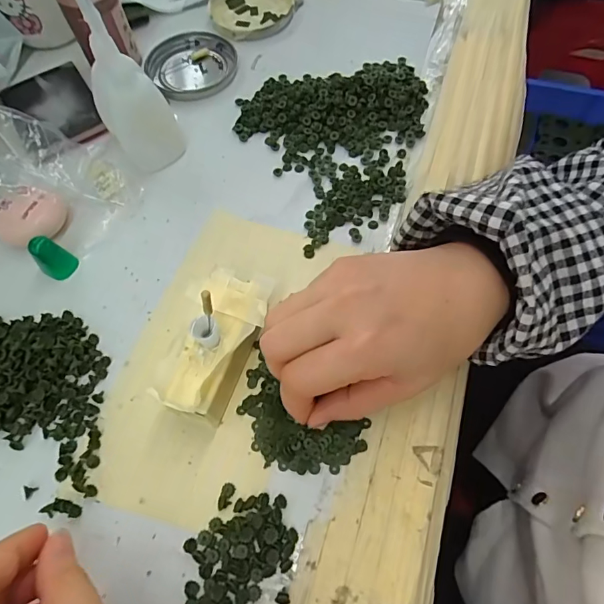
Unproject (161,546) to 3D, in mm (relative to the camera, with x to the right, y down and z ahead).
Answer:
(-73, 127, 229)

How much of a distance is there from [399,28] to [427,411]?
367 mm

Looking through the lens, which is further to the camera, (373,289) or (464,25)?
(464,25)

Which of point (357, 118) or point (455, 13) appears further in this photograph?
point (455, 13)

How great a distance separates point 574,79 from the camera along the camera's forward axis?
3.614ft

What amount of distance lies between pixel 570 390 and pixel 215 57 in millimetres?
419

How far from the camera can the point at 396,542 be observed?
0.224m

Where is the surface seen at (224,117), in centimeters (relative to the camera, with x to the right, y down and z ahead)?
(-6.4, -15.2, 36.3)

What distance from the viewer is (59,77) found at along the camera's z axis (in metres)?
0.387

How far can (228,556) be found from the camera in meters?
0.222

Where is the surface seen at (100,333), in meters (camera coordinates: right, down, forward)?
(-0.129, 0.020, 0.282)

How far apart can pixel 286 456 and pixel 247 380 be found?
0.051 m

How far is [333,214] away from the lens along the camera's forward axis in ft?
1.019

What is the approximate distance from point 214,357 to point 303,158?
179 mm

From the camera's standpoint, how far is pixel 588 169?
284mm

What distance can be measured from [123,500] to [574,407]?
0.321 m

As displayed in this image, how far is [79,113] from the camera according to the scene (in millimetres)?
364

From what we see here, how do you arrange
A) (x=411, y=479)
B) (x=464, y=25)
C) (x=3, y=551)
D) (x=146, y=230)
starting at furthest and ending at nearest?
(x=464, y=25) → (x=146, y=230) → (x=411, y=479) → (x=3, y=551)

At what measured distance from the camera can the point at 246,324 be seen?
0.246 meters

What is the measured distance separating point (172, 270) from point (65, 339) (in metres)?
0.078

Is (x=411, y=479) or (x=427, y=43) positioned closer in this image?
(x=411, y=479)

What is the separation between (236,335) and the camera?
243 mm

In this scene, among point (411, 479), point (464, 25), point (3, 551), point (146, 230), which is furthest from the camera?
point (464, 25)
